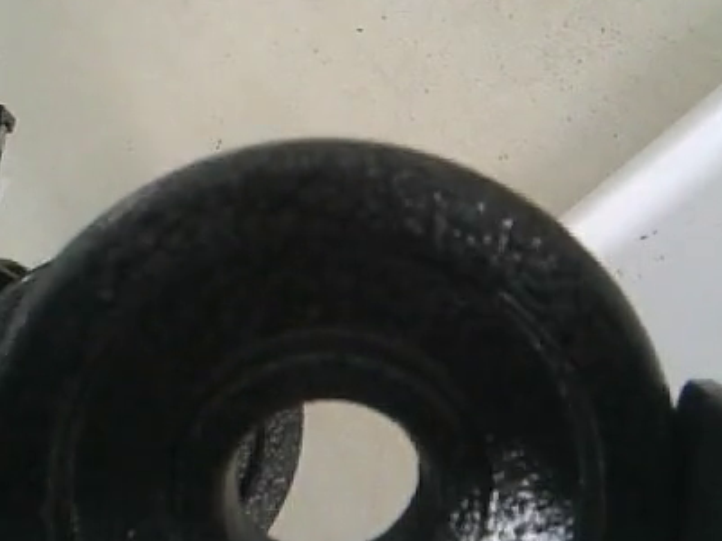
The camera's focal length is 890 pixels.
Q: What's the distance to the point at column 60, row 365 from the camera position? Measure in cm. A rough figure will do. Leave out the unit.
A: 9
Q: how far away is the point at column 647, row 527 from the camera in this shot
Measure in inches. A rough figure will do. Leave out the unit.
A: 4
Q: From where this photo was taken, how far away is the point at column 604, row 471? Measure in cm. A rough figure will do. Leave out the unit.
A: 9
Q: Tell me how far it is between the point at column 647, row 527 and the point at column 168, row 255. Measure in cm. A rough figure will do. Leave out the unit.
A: 6
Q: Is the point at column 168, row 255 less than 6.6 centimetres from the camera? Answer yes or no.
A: No
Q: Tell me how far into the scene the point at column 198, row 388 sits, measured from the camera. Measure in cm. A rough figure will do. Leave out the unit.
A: 9
